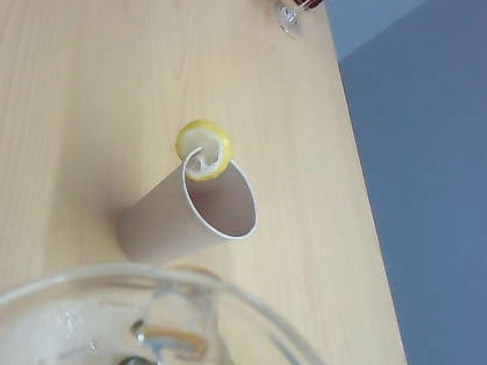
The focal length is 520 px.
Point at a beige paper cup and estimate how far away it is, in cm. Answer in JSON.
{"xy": [182, 217], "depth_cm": 35.8}
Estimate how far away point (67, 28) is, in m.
0.48
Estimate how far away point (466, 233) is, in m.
1.74
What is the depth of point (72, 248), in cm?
38.4
